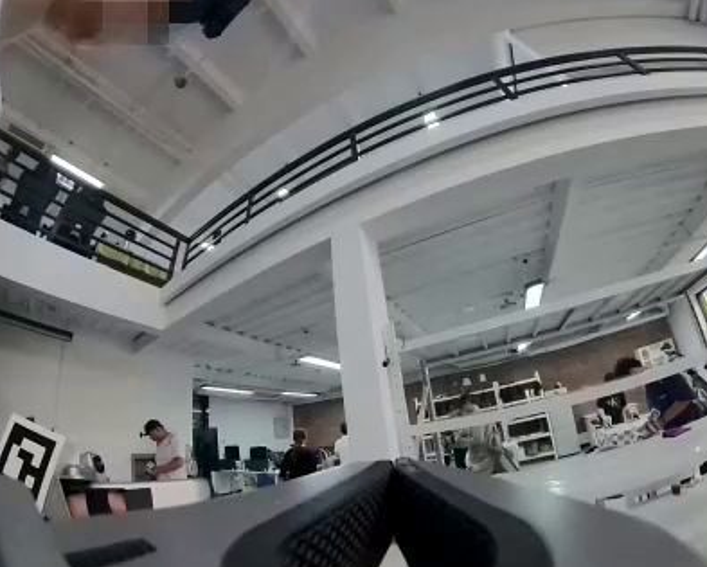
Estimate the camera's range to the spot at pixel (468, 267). 2702 mm
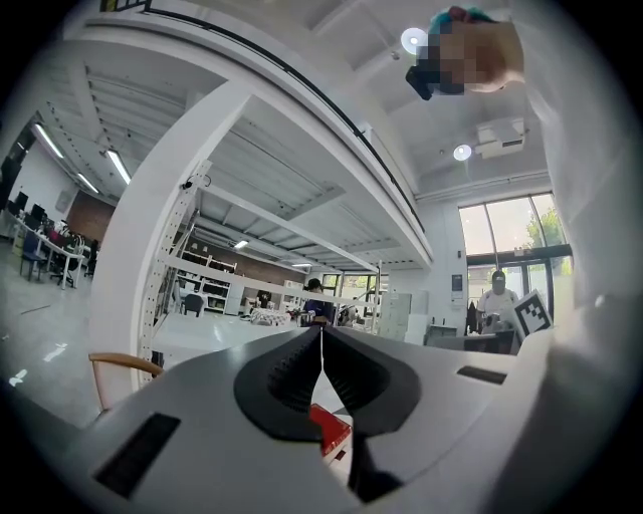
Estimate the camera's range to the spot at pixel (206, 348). 612 mm
